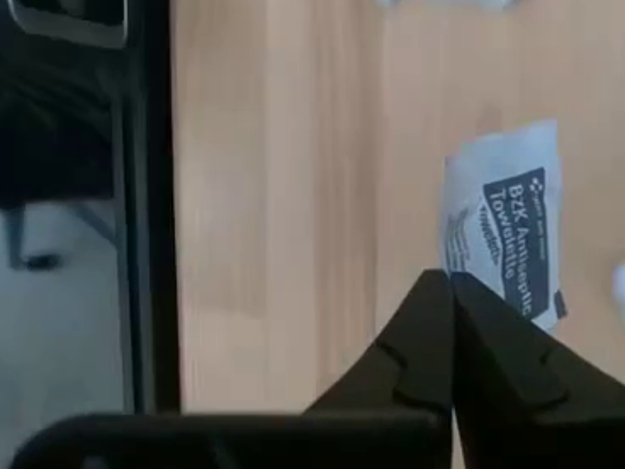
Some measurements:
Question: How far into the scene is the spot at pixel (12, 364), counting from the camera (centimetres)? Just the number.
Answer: 139.3

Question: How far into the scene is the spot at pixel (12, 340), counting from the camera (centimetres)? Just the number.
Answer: 138.0

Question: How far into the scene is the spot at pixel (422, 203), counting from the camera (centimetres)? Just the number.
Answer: 18.8

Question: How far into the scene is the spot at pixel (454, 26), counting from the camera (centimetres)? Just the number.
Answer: 17.7

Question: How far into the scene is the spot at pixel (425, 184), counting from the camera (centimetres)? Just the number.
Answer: 18.7

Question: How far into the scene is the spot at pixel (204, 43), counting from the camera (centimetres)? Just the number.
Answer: 23.0

